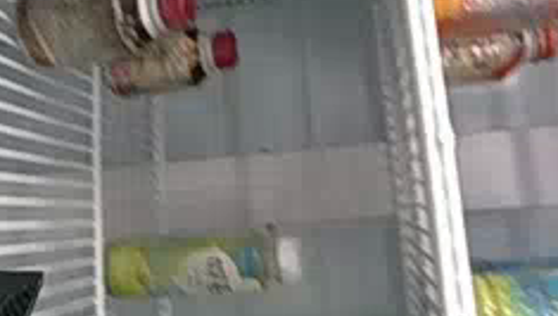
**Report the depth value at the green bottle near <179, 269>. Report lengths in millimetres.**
446

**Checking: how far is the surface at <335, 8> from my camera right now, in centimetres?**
63.2

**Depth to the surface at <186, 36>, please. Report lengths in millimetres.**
474

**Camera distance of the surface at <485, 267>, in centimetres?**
42.4

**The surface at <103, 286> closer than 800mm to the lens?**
Yes

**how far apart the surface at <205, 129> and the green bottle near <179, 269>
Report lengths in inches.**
9.7

